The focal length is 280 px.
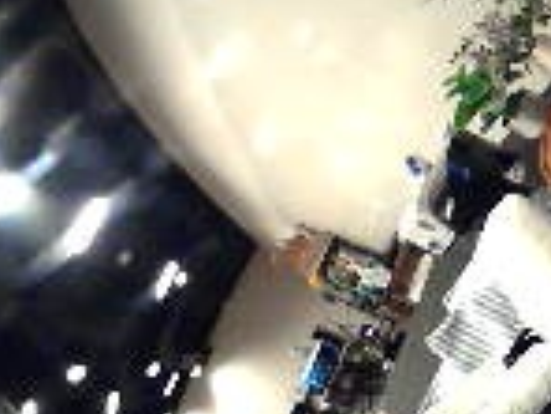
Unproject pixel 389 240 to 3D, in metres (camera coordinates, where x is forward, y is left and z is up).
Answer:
(2.047, -0.848, -0.270)

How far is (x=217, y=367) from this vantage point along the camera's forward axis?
583.9 centimetres

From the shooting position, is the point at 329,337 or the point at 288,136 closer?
the point at 288,136

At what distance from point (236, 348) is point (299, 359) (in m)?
1.402

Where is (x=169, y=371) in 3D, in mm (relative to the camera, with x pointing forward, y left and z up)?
(5307, 2319, -3127)

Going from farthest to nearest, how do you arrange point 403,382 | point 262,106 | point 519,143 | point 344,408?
point 344,408
point 262,106
point 403,382
point 519,143

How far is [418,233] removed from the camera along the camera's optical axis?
0.870 metres

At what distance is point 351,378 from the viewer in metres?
4.305

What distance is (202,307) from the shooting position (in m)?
5.926

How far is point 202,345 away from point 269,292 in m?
1.905

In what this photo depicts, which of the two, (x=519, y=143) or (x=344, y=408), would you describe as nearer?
(x=519, y=143)

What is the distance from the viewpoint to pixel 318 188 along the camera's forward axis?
192.4 centimetres

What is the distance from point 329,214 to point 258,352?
4650mm

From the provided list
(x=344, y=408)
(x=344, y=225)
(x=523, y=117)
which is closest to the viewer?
(x=523, y=117)

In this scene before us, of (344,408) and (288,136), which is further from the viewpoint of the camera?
(344,408)

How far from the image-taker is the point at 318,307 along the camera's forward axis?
576.6 cm

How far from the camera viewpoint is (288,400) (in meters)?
5.077

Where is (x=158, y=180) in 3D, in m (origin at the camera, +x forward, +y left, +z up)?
(4.165, 1.701, 0.345)

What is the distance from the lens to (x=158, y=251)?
4542 mm

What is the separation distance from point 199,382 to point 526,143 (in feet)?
22.928

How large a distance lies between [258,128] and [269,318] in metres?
5.178

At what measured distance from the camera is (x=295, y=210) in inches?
104.21

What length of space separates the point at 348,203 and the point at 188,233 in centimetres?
375.4
